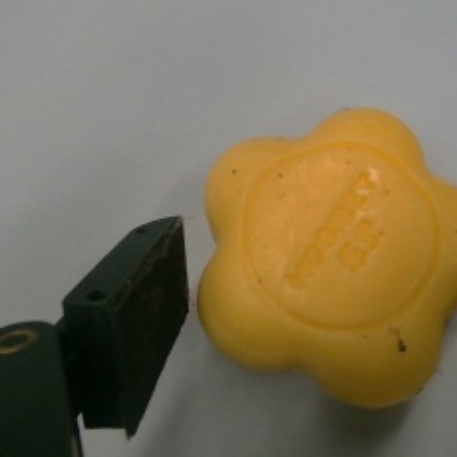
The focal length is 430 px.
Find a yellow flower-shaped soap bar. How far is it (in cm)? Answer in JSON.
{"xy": [354, 257], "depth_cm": 8.3}
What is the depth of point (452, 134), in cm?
12.7
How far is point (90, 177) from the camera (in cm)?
13.0
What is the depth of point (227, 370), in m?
0.111
